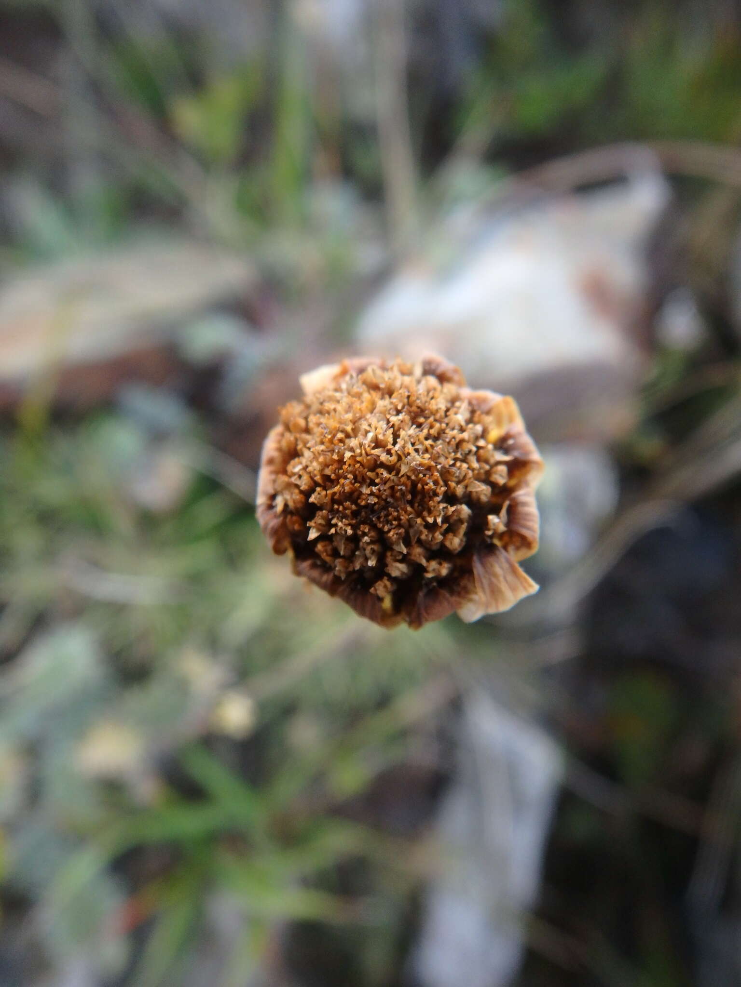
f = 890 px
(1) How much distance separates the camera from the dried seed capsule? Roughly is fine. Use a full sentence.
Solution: The distance between the lens and the dried seed capsule is 5 cm.
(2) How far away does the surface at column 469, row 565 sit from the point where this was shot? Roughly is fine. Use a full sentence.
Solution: The camera is separated from the surface at column 469, row 565 by 6 cm.
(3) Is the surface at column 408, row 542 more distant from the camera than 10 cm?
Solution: No
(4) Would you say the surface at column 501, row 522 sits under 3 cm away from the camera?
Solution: No
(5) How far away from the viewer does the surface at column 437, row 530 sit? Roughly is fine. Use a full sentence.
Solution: The camera is separated from the surface at column 437, row 530 by 5 cm.
